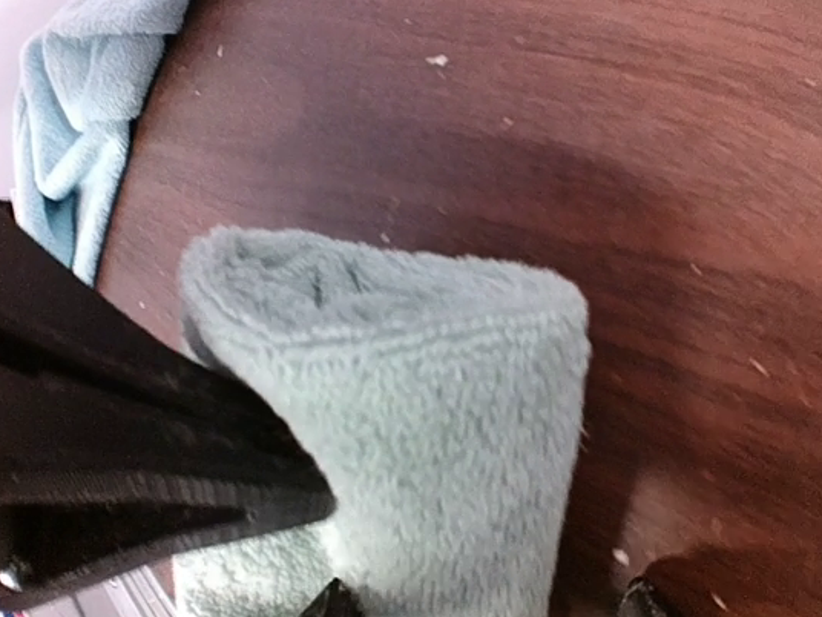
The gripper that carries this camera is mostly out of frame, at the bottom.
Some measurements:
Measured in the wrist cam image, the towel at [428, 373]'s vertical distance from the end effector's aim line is 5.5 cm up.
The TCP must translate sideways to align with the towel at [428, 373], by 0.8 cm left.
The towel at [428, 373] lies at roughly 6.6 cm from the camera.
